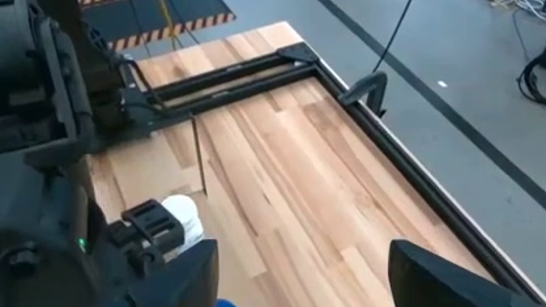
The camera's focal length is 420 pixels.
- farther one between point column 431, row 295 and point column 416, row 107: Point column 416, row 107.
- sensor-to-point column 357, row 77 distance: 2.11 m.
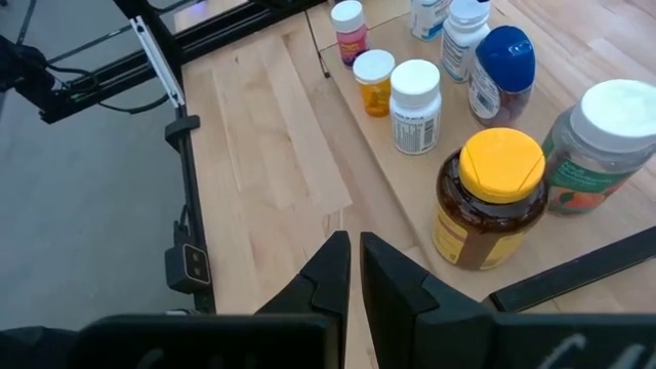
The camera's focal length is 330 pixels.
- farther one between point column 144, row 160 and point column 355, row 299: Point column 144, row 160.
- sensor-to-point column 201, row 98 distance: 0.57 m.
